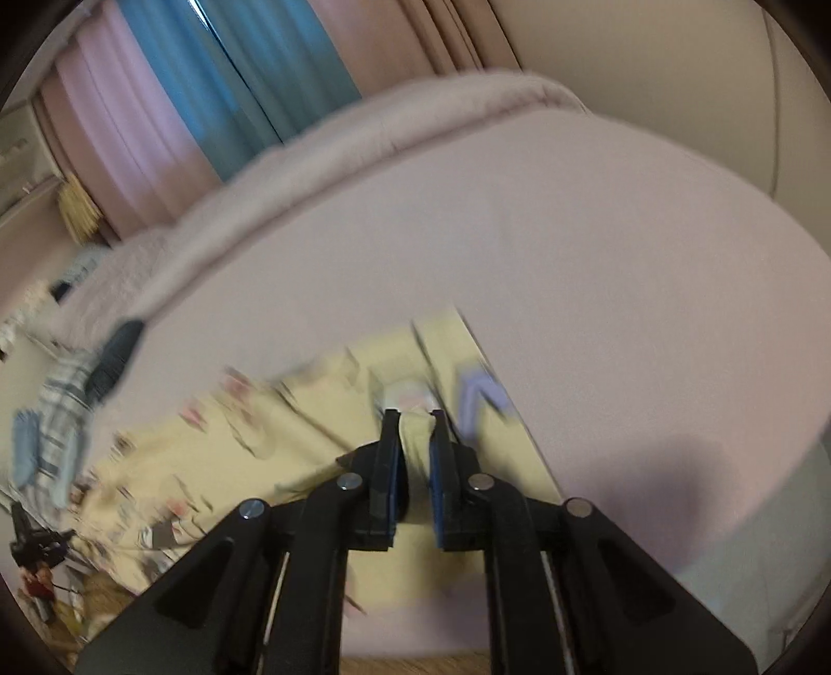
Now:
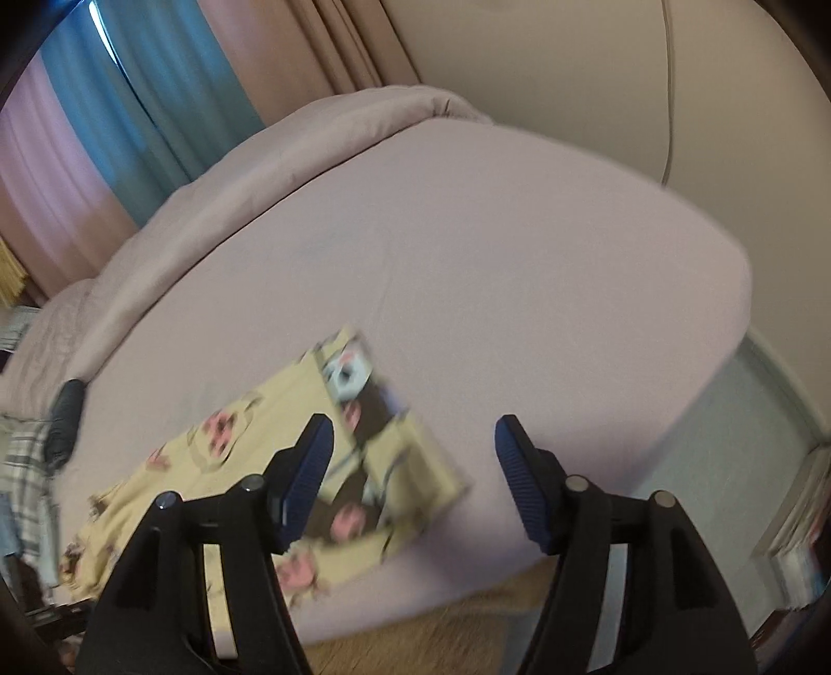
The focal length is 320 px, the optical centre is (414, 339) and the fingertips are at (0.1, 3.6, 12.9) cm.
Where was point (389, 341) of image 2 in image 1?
[494, 325]
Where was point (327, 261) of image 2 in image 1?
[428, 229]
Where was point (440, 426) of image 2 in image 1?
[540, 430]
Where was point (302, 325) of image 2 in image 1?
[395, 296]
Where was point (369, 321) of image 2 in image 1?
[472, 301]
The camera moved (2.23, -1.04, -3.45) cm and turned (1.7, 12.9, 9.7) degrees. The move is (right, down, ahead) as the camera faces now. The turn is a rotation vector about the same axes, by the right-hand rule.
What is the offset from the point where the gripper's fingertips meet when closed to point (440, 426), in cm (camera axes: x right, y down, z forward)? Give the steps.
Match in image 1: (540, 430)
Lens distortion: too large to triangulate
Estimated depth ≈ 18.0 cm
Right of the camera = (x − centre x) × depth / focal length = (440 − 414) × 18.0 / 320 = 1.5 cm
Down from the camera = (y − centre y) × depth / focal length = (426 − 339) × 18.0 / 320 = 4.9 cm
From the fingertips = (right, down, depth) − fingertips = (1.5, 4.9, 18.0) − (0.1, 3.6, 12.9) = (1.4, 1.3, 5.1) cm
If I closed now, would that point be between the fingertips? no
